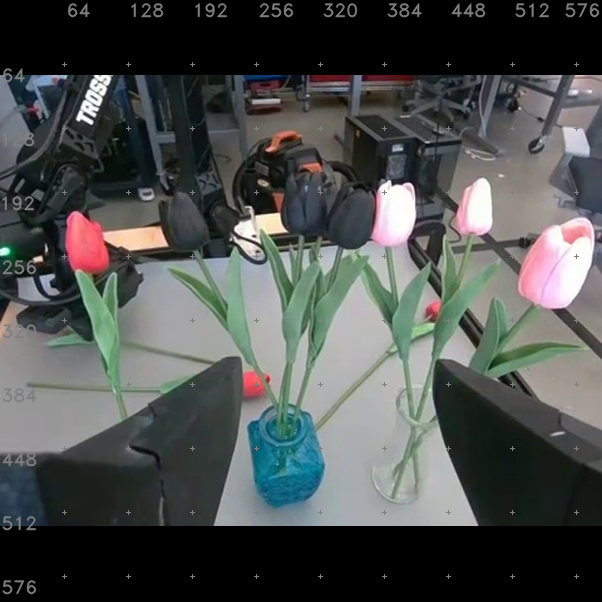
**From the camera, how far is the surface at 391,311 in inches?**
13 inches

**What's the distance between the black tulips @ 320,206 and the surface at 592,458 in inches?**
10 inches

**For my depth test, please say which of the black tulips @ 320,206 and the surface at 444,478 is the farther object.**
the surface at 444,478

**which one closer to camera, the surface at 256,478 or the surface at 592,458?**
the surface at 592,458

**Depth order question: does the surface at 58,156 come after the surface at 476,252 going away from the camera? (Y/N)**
N

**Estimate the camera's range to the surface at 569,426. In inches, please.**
3 inches

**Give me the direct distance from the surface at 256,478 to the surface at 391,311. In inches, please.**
8 inches

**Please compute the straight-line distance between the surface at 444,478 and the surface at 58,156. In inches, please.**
23 inches

